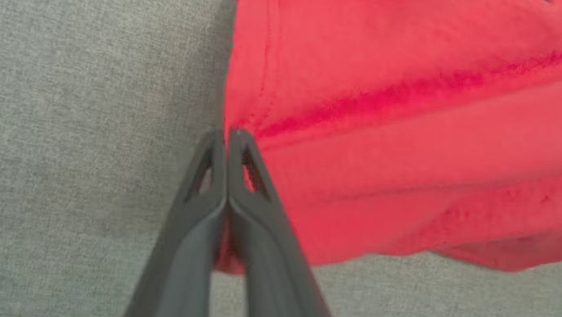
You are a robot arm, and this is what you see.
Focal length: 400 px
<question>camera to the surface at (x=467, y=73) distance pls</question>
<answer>21.5 cm</answer>
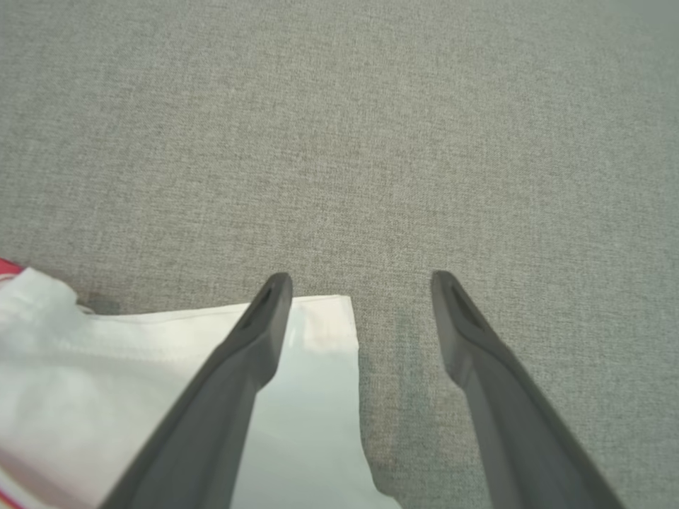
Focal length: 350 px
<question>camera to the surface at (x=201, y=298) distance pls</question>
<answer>15.1 cm</answer>
